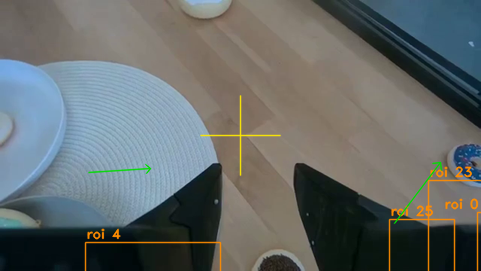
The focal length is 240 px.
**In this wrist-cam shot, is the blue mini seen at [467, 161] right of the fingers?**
yes

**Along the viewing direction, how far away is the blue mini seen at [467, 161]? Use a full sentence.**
From where the picture was taken, the blue mini seen at [467, 161] is about 10.8 inches away.

